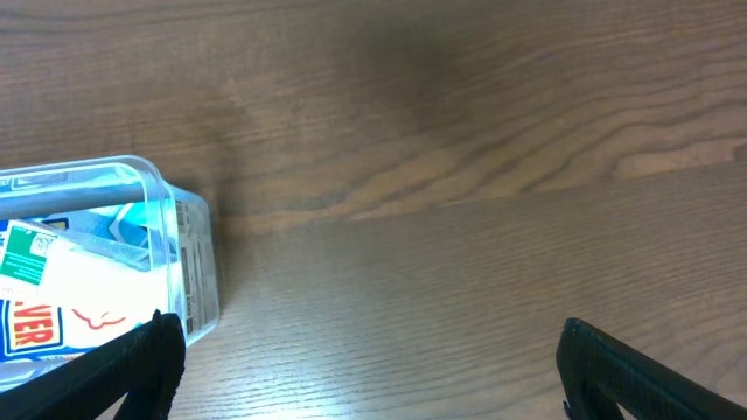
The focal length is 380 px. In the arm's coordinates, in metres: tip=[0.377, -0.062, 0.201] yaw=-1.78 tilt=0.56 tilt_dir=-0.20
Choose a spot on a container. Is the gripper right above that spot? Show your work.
Container: pixel (105, 197)
Spot straight below the gripper: (372, 286)
Gap right in the picture: about -0.195 m
Gap up in the picture: about 0.063 m
Picture right, in the arm's axes = (cos(yaw), sin(yaw)) = (cos(-1.78), sin(-1.78)) = (-0.208, -0.978)
Picture up, in the arm's axes = (-sin(yaw), cos(yaw)) = (0.978, -0.208)
Move = gap right * picture right + gap up * picture up = -0.195 * (-0.208, -0.978) + 0.063 * (0.978, -0.208) = (0.102, 0.178) m
Target = tip + move = (0.377, -0.062) + (0.102, 0.178) = (0.479, 0.116) m
Length of the move = sqrt(0.102^2 + 0.178^2) = 0.205 m
Lined up (within 0.02 m)? 0.205 >= 0.02, so no
